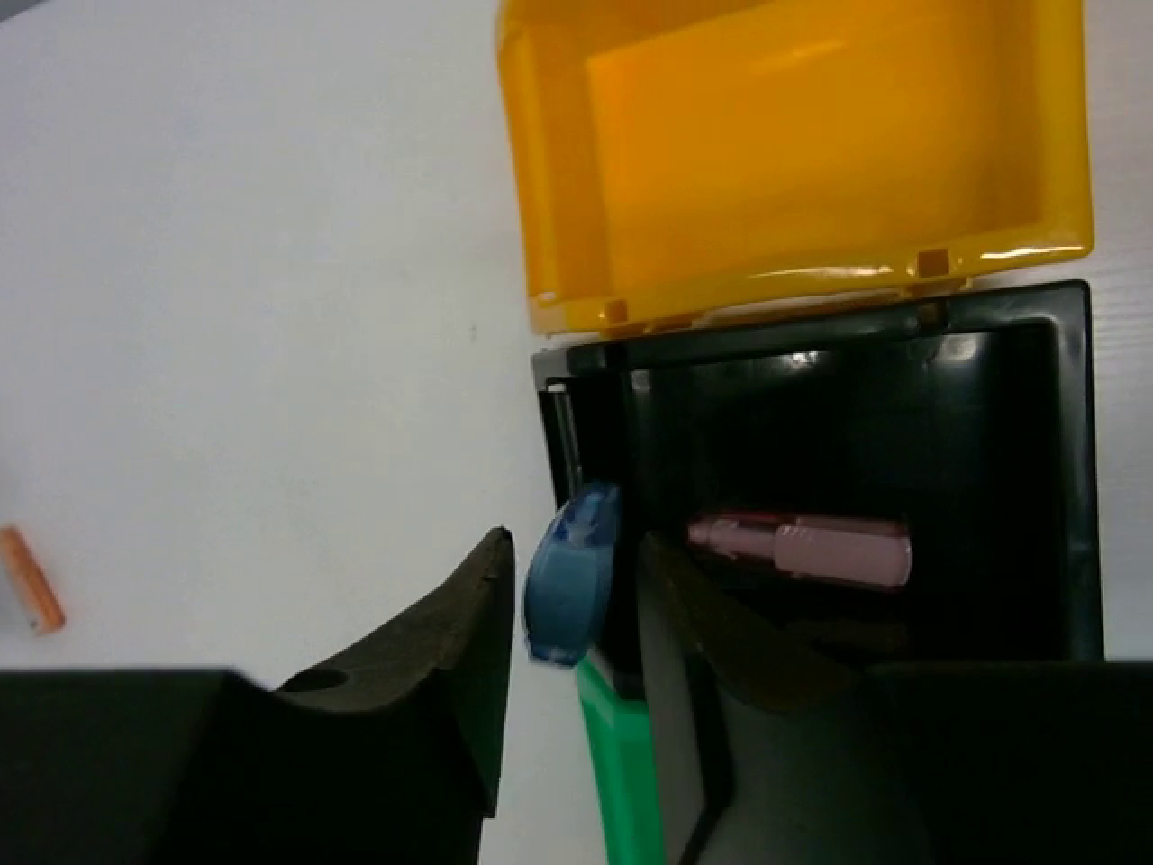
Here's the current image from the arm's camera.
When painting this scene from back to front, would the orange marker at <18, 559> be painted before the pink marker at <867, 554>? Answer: Yes
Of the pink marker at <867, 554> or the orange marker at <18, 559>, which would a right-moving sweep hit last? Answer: The pink marker
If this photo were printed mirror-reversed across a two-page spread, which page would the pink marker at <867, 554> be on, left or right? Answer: Left
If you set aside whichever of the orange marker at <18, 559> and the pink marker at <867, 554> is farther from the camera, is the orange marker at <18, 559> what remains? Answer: No
